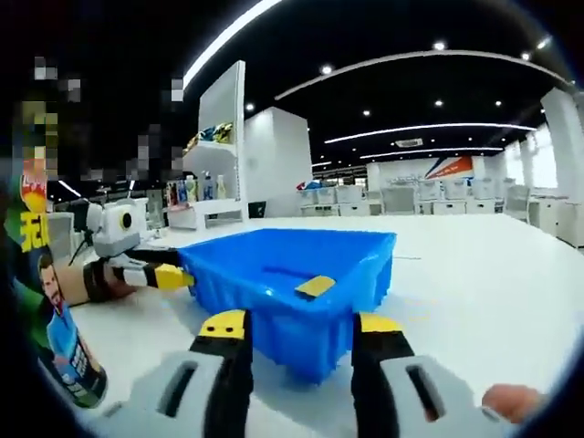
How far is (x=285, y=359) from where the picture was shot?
0.351 feet

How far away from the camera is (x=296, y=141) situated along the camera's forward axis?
338.6 centimetres

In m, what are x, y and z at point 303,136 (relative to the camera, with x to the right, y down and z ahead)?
(0.038, -1.667, 3.596)

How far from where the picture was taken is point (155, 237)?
81.5 cm

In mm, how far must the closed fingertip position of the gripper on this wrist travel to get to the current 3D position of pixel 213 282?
88

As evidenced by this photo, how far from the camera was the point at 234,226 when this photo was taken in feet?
3.371

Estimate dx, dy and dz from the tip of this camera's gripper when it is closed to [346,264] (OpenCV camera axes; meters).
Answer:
(0.047, 0.002, 0.114)

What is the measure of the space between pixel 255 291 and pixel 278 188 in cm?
286.9

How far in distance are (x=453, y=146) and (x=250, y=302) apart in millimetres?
7067

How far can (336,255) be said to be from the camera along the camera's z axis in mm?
249

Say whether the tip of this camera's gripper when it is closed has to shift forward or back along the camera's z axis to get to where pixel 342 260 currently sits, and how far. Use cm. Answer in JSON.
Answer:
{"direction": "forward", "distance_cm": 11.7}

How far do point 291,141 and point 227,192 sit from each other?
235.2 centimetres

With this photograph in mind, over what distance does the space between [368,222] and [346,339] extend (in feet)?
2.381

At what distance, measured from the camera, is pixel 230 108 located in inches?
47.46

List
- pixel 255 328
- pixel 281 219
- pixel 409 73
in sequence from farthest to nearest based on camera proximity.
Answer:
pixel 409 73 → pixel 281 219 → pixel 255 328

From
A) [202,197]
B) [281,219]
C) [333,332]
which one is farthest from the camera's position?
[202,197]

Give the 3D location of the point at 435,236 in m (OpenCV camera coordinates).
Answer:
(0.354, 0.045, 0.419)

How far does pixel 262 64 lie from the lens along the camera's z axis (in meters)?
2.076

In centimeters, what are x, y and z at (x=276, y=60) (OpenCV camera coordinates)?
(-36.3, -226.9, 203.2)

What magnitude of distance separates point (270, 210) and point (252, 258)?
8.310 ft

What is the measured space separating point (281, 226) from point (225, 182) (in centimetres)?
67.7

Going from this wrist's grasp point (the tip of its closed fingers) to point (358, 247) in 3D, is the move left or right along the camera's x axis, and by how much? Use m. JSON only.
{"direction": "right", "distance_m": 0.059}

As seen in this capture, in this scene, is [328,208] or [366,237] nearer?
[366,237]

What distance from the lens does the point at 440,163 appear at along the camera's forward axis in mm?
4878

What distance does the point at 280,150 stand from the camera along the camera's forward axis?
2995 mm

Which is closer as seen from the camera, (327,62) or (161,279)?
(161,279)

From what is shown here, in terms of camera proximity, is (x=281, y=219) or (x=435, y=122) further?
(x=435, y=122)
